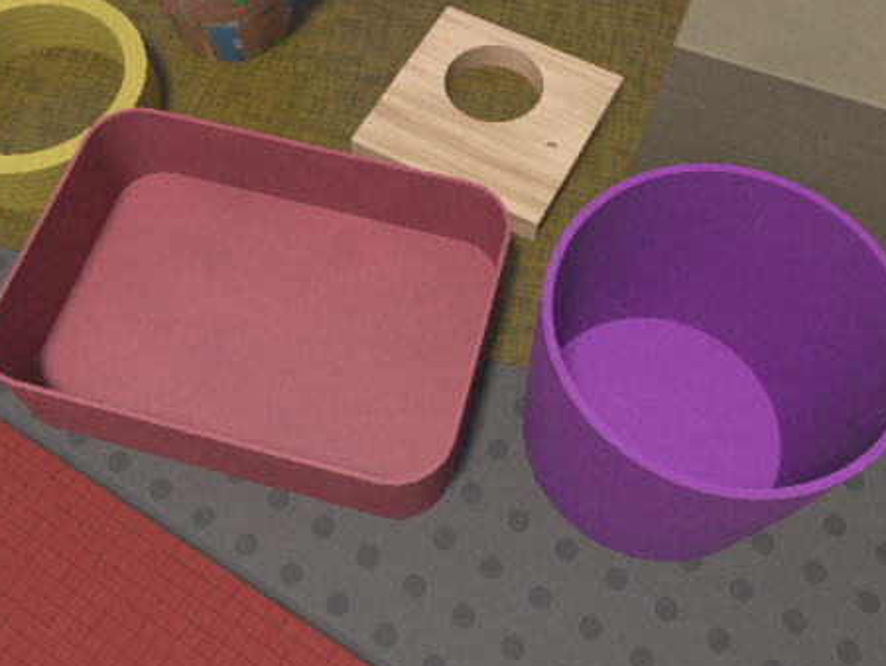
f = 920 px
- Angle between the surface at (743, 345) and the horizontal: 85°
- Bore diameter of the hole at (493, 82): 4.1 cm
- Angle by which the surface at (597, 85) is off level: 0°
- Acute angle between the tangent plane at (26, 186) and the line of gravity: 0°
